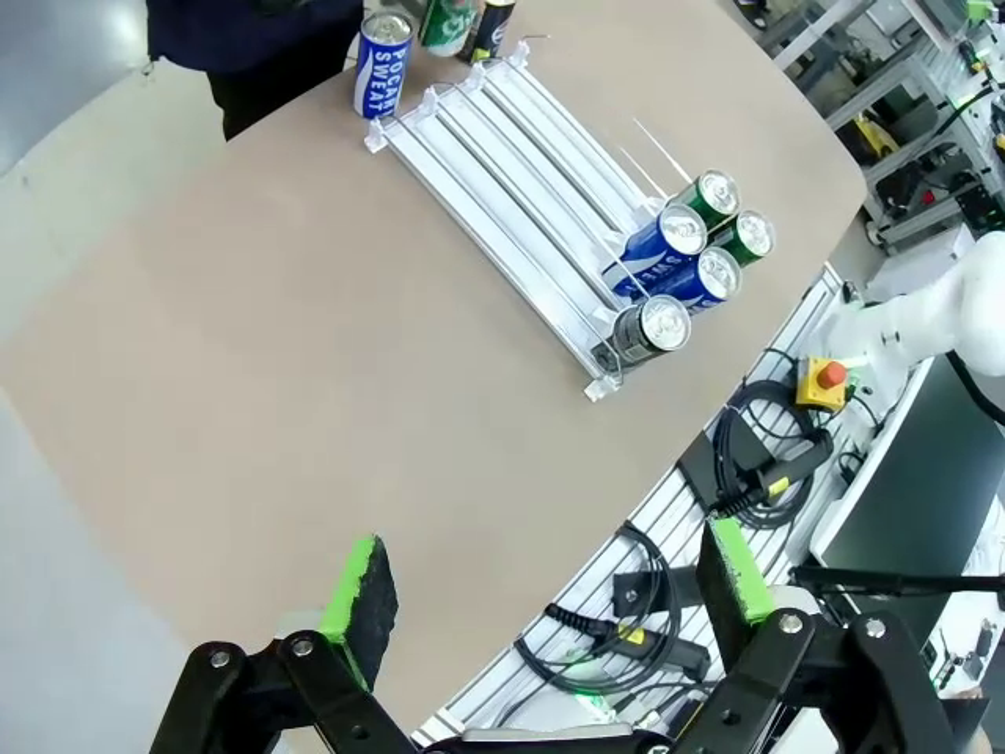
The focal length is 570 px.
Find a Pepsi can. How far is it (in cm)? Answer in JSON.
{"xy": [668, 244], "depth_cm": 49.4}
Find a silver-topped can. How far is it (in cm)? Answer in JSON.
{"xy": [745, 236], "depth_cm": 52.0}
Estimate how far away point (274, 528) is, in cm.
49.4
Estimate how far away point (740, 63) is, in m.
0.781
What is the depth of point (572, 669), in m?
0.676
